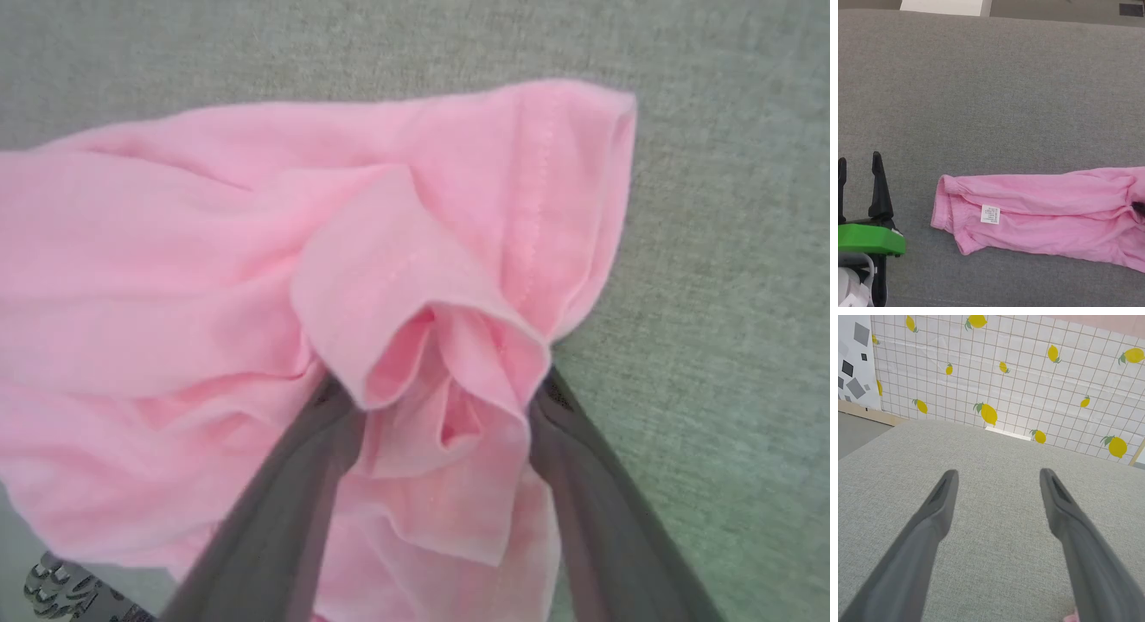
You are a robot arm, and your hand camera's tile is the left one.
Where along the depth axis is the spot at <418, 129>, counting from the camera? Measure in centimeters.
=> 9.2cm
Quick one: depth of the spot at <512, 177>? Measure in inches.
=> 3.4in
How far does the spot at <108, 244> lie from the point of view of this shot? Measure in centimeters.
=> 11.4cm
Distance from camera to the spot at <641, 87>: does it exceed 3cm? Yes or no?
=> yes
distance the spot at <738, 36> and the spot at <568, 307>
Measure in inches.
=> 2.3in
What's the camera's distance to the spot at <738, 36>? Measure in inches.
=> 3.0in
